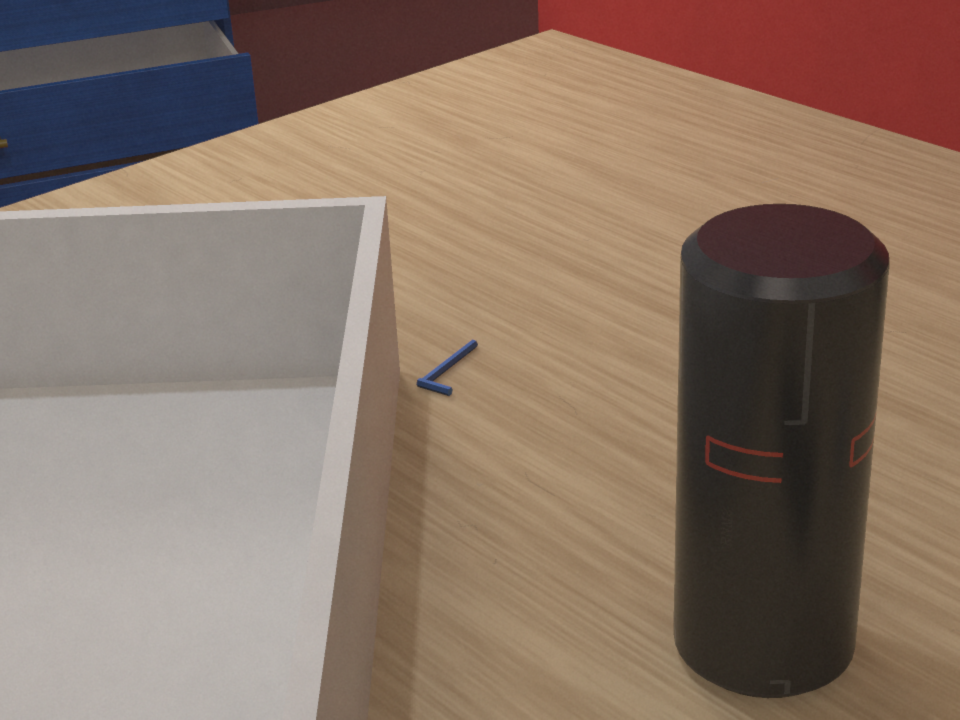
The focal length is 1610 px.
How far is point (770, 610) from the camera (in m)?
0.44
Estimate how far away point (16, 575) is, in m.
0.52
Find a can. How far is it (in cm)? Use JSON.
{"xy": [775, 443], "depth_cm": 41.3}
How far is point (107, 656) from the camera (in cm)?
48.4
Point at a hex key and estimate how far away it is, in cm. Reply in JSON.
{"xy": [443, 368], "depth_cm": 62.9}
